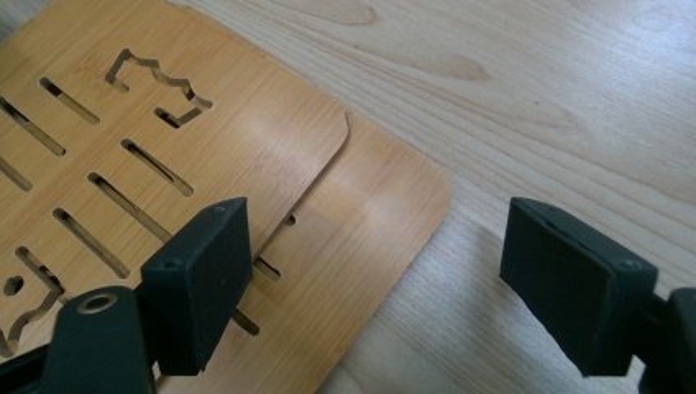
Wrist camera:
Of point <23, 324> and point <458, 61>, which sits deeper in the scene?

Point <458, 61>.

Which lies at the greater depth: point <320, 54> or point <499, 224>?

Point <320, 54>.

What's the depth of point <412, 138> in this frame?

12 cm.

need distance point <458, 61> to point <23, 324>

17 cm.

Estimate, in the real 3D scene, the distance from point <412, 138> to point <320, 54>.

5 cm.

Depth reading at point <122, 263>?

11 cm.

